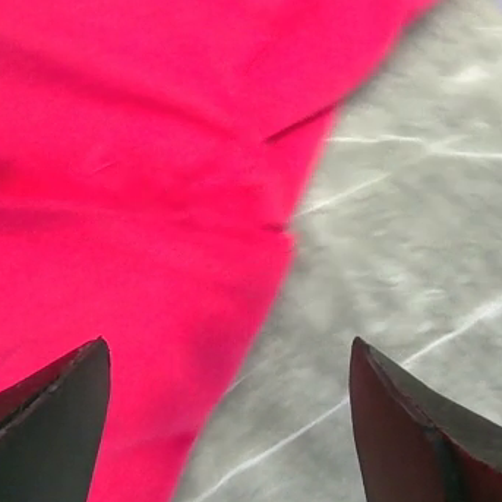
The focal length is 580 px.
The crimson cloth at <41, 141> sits 0.101 m from the gripper's fingertips.
